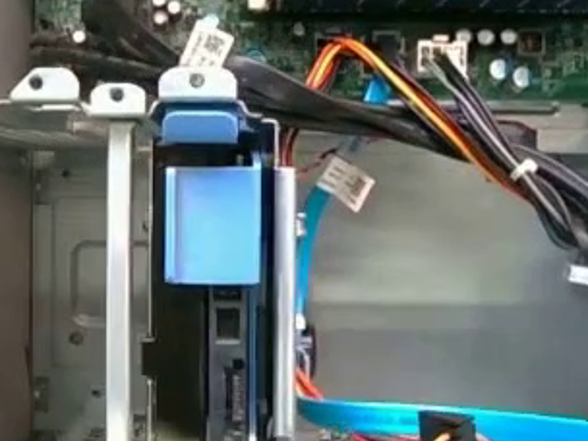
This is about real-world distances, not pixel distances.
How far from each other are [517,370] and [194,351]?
203mm

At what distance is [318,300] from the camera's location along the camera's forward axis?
331 mm

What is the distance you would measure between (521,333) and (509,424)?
148 millimetres

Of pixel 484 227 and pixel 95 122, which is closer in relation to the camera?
pixel 95 122

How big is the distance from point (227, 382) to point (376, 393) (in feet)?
0.56

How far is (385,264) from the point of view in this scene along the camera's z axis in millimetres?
333

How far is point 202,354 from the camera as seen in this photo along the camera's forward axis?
17.6cm

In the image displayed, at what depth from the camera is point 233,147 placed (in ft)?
0.57

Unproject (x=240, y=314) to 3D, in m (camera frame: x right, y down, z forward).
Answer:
(-0.012, 0.021, 0.177)

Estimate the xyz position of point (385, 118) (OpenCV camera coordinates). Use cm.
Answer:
(3.1, -3.4, 25.9)

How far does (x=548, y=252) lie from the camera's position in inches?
13.24

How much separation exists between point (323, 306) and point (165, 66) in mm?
134

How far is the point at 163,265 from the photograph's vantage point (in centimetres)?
17.4

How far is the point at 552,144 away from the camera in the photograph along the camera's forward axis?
32.2cm

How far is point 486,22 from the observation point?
0.31 meters

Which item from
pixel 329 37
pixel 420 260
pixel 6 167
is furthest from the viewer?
pixel 420 260

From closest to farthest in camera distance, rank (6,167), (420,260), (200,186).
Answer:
(200,186) → (6,167) → (420,260)

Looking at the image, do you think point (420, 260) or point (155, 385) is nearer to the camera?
point (155, 385)

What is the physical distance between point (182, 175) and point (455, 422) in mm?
91

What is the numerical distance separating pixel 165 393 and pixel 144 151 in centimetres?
5.6

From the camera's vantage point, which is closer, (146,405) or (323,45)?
(146,405)

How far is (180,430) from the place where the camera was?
17.6cm

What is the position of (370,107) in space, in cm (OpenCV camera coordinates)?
(2.6, -3.9, 26.3)
